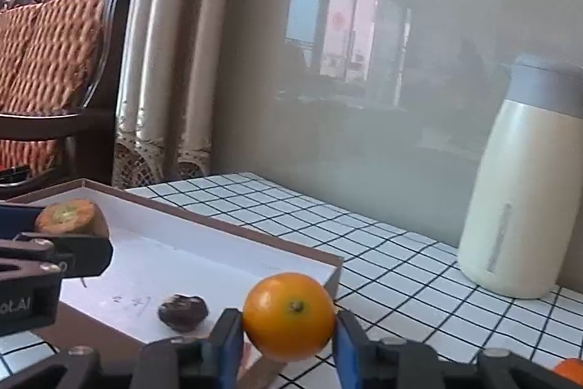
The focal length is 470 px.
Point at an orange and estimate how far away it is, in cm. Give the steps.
Pixel: (287, 311)
Endpoints: (256, 284), (321, 349)
Apparent span = √((321 − 256)² + (349 − 284)²) = 92 px
Physical span ≈ 2.8 cm
Distance = focal length × physical span ÷ apparent span = 470 × 2.8 ÷ 92 = 14.3 cm
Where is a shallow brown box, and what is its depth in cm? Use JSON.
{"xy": [73, 326], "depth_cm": 28.1}
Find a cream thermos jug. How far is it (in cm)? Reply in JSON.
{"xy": [528, 183], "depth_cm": 46.1}
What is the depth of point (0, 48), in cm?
136.0
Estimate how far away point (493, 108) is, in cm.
58.9
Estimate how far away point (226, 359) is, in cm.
10.4
